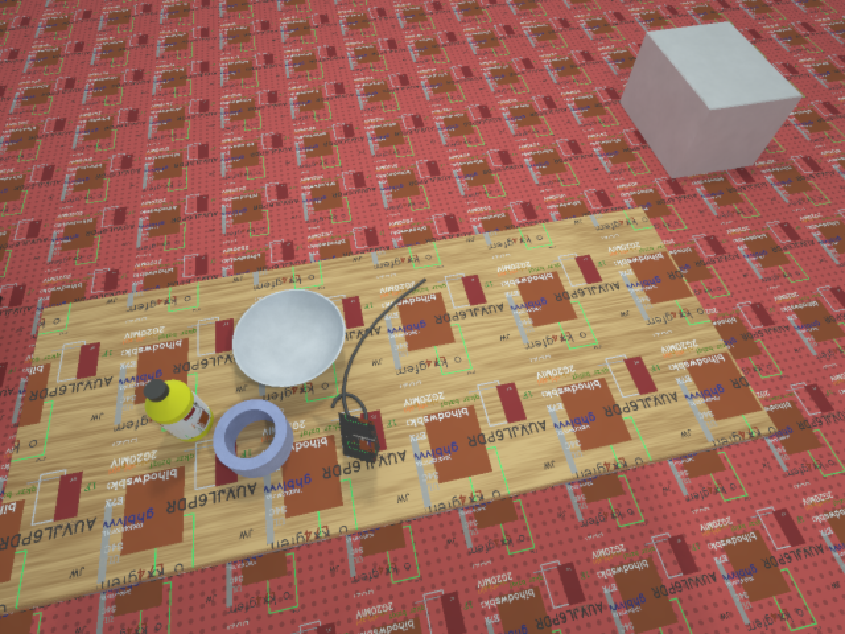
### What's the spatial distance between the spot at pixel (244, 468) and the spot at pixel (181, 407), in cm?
12.6cm.

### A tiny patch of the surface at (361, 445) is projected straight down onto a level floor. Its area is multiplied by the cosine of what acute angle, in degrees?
77°.

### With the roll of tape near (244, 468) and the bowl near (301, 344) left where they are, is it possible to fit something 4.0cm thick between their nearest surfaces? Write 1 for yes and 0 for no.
0

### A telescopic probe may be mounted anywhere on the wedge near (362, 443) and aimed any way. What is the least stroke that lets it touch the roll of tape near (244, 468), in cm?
8.2cm.

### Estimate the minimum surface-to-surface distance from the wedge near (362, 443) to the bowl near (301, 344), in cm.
10.0cm.

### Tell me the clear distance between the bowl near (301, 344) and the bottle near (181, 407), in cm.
7.4cm.

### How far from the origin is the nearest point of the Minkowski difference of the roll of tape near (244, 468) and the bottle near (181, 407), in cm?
3.0cm.

